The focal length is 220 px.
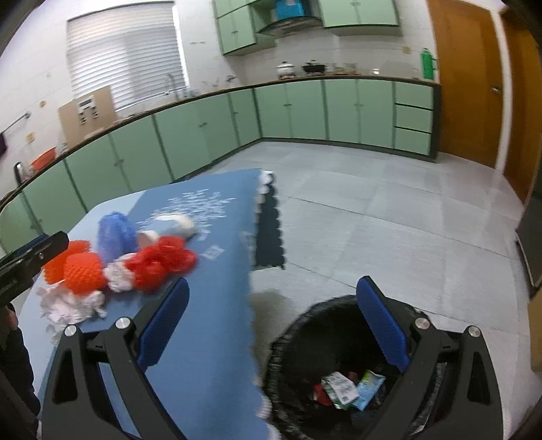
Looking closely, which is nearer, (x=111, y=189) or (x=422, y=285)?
(x=422, y=285)

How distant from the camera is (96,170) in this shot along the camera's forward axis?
1.230 meters

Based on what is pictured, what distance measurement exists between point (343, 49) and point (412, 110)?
116.2 cm

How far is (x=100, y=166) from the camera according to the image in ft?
4.108

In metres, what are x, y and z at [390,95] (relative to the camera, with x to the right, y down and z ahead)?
(1.069, -1.131, 1.464)

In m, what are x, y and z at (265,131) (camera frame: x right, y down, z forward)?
(-0.071, -1.138, 2.581)

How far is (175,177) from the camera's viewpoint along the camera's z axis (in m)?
1.872

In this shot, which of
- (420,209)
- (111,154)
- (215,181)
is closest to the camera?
(215,181)

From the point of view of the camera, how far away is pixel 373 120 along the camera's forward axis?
5.634 ft

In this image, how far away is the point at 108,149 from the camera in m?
1.273

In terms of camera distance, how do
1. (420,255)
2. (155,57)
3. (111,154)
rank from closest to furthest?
(420,255) < (111,154) < (155,57)

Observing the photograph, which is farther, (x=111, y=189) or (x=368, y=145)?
(x=368, y=145)

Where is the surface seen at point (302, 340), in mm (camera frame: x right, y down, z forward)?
(63, 247, 385)

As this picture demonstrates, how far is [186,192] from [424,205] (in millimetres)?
1290

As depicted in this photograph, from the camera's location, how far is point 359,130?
6.143ft

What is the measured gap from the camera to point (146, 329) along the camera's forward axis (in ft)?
0.210

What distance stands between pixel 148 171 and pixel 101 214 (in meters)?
1.362

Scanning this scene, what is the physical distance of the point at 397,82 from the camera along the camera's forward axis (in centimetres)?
134.6

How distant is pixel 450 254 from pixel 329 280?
630 millimetres

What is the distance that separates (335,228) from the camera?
1.053m

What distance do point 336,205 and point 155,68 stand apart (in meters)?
2.410

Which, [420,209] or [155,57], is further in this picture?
[155,57]

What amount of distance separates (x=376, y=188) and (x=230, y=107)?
1762 millimetres
